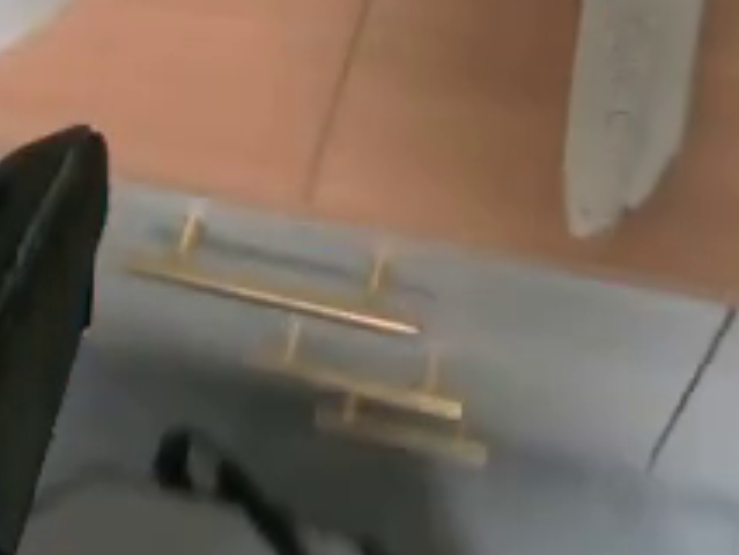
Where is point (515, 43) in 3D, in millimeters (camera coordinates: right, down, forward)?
(52, -84, 397)

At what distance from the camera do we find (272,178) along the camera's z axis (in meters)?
0.398

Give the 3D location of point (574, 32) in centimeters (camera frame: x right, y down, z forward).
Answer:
(7.3, -8.8, 39.4)

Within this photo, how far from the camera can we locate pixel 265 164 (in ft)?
1.309

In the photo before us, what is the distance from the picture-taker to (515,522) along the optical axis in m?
1.105

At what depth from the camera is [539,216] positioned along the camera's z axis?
379 millimetres

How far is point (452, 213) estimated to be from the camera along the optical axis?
38.4 cm

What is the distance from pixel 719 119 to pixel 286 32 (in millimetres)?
159

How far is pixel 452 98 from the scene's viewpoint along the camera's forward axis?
39.6 centimetres

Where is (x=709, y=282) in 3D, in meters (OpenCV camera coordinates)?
(0.112, 0.002, 0.365)

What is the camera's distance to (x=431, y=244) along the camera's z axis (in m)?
0.388

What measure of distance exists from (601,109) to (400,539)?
80.1 cm

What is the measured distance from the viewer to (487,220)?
1.252 ft

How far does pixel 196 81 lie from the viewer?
1.352 feet
